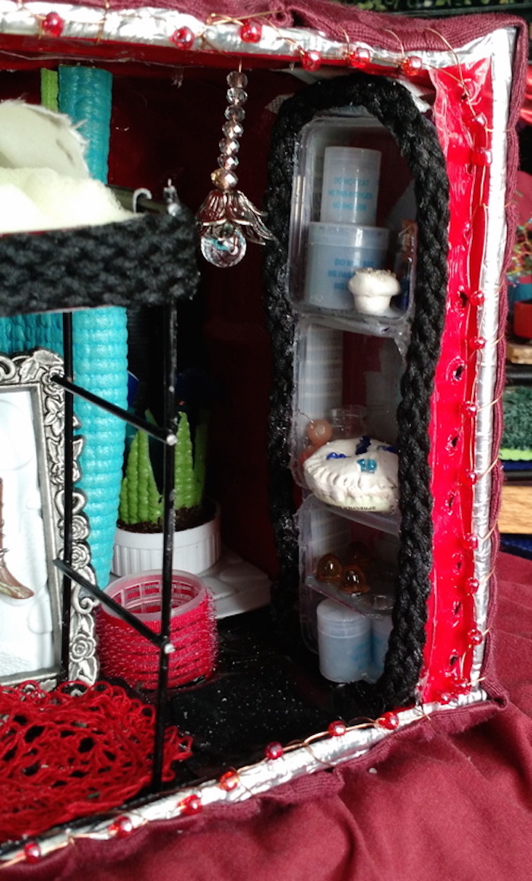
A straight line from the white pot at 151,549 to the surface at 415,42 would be 18.7 cm long.
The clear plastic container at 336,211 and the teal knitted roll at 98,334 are 7.9 cm apart.
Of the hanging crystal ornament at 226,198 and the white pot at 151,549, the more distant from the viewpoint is the white pot.
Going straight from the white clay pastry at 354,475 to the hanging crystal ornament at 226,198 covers 8.8 cm.
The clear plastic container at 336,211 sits 39.4 cm from the camera.
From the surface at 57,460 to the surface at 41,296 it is 9.5 cm.
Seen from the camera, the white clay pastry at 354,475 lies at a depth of 38.7 cm.
